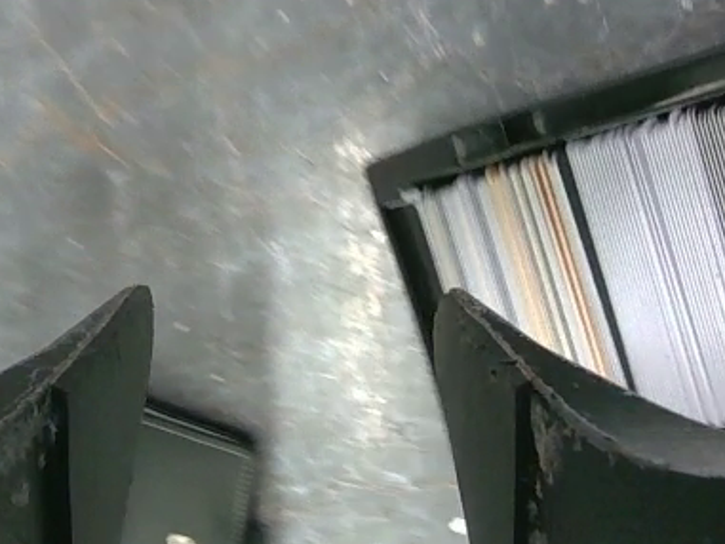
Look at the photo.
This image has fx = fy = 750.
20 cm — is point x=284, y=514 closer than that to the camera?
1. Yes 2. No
2.
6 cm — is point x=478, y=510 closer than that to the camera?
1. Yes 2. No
2.
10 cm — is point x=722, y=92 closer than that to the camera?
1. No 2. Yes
1.
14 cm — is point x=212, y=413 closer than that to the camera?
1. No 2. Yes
1.
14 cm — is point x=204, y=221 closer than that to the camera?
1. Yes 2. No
2.
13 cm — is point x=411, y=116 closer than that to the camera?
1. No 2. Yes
1.
